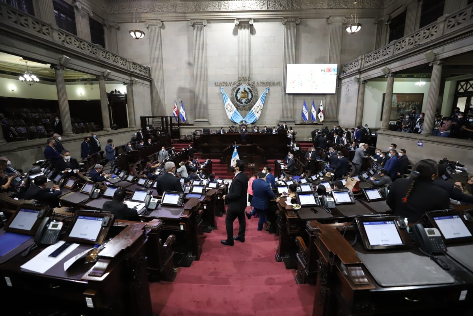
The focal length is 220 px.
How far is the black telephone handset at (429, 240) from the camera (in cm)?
211.3
